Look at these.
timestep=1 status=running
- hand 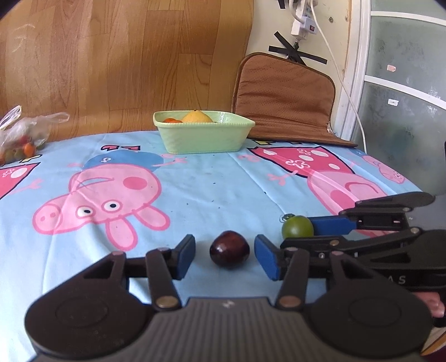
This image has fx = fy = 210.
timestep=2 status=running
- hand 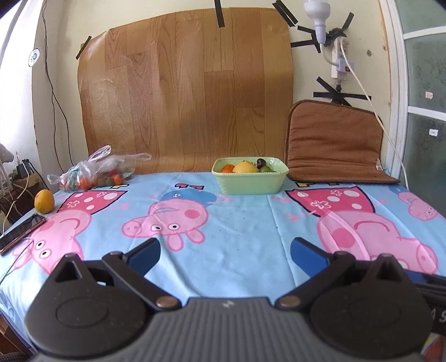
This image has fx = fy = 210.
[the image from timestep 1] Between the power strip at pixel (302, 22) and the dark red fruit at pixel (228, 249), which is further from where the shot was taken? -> The power strip
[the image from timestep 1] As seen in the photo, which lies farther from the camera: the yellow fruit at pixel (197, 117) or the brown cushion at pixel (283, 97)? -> The brown cushion
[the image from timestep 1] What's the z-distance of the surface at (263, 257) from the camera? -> 132 mm
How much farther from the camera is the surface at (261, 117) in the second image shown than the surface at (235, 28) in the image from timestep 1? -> 203 mm
